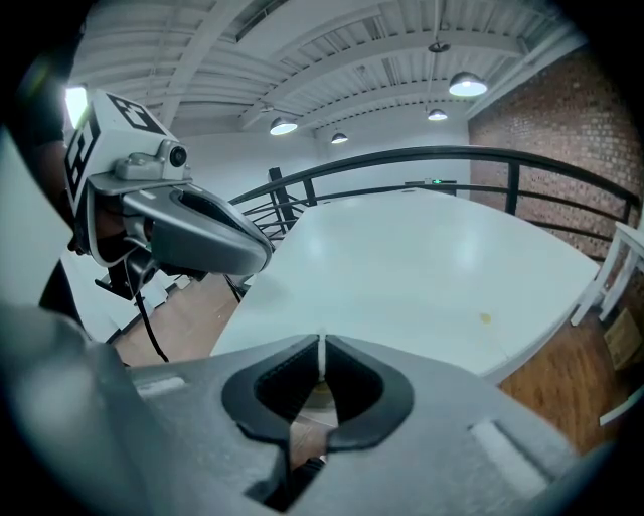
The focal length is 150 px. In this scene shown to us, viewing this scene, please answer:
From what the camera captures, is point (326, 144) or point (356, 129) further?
point (326, 144)

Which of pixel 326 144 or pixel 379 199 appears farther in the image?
pixel 326 144

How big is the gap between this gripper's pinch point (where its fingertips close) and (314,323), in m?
0.040

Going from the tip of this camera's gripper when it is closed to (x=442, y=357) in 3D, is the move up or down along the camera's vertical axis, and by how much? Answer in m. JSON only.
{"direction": "down", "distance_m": 0.019}

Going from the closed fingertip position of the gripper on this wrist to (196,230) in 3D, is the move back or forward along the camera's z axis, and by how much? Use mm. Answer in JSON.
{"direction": "back", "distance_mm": 29}

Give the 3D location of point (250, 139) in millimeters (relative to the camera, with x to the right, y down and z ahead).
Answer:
(-1841, -3004, 3038)

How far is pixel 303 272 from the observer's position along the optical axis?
0.234 metres

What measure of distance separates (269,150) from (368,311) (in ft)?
15.950

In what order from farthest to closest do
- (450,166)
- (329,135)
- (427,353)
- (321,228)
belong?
(329,135), (450,166), (321,228), (427,353)

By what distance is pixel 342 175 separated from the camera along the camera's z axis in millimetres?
5549

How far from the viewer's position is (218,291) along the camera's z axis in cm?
197.5

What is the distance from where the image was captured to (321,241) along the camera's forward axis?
0.330 meters

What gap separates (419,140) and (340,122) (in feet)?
9.130

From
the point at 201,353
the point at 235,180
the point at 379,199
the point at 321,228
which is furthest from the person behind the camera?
the point at 235,180

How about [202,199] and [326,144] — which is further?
[326,144]

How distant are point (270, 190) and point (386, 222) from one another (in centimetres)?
136.2

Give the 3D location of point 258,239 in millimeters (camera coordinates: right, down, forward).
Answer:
(-51, -15, 112)

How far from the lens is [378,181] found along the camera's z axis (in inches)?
202.70

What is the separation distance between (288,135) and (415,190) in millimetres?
5186

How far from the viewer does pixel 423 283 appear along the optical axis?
15.4cm

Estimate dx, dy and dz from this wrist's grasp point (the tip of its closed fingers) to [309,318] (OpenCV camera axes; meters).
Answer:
(-0.007, 0.009, 0.045)

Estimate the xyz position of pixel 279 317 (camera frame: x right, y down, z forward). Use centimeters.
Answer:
(-4.9, 6.5, 16.0)

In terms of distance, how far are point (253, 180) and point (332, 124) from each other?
149.95 inches

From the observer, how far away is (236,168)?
2962 millimetres

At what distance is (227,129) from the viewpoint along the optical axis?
8.232ft

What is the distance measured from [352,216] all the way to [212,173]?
3566 millimetres

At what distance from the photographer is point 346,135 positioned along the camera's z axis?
4609mm
